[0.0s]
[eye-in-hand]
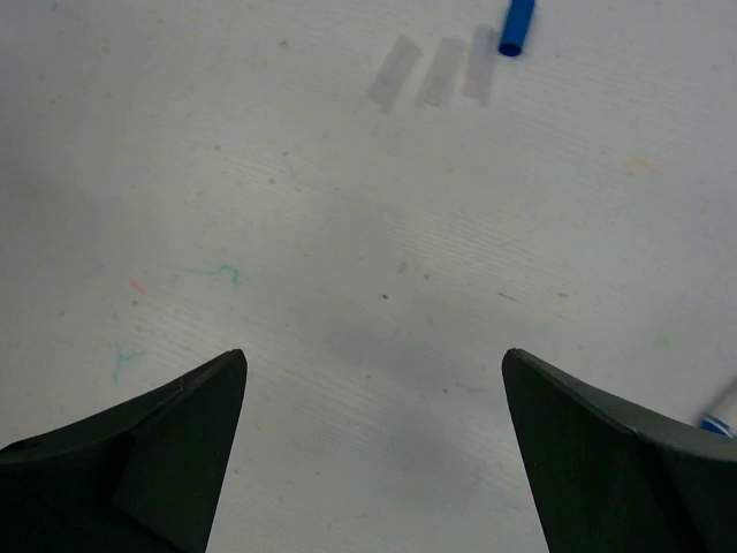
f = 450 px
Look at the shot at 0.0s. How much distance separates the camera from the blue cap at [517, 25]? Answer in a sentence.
Seen from the camera, the blue cap at [517, 25] lies at a depth of 10.2 in.

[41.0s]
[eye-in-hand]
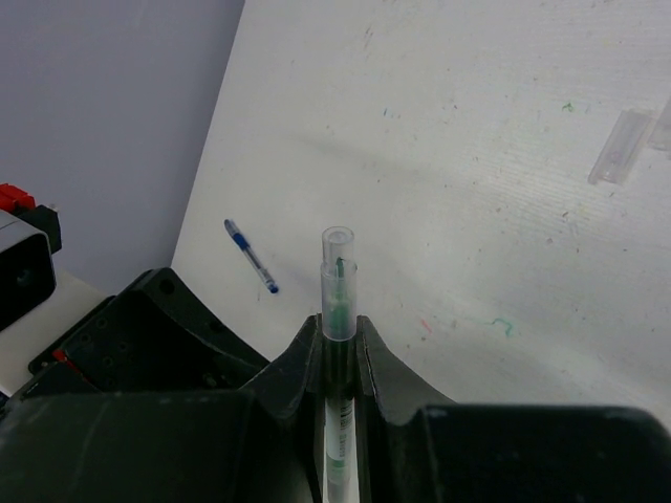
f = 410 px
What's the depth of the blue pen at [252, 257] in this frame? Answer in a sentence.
The z-distance from the camera to the blue pen at [252, 257] is 19.8 in.

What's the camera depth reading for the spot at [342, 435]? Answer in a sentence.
The depth of the spot at [342, 435] is 5.3 in.

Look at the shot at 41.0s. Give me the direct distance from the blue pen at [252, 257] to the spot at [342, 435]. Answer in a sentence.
Going straight from the blue pen at [252, 257] to the spot at [342, 435] covers 15.3 in.

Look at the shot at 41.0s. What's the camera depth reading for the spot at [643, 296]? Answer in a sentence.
The distance between the lens and the spot at [643, 296] is 8.7 in.

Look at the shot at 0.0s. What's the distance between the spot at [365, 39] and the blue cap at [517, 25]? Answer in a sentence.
The distance separating the spot at [365, 39] and the blue cap at [517, 25] is roughly 3.5 in.

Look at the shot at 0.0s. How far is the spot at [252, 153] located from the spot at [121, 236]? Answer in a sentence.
Taking depth into account, the spot at [252, 153] and the spot at [121, 236] are 3.9 in apart.

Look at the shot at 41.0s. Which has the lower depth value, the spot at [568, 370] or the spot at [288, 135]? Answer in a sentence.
Of the spot at [568, 370] and the spot at [288, 135], the lower depth value goes to the spot at [568, 370].

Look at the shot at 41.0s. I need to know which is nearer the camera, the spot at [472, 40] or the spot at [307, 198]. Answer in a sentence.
Depth-wise, of the spot at [472, 40] and the spot at [307, 198], the nearer is the spot at [472, 40].

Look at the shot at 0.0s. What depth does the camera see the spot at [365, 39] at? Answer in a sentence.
The camera is separated from the spot at [365, 39] by 10.9 in.

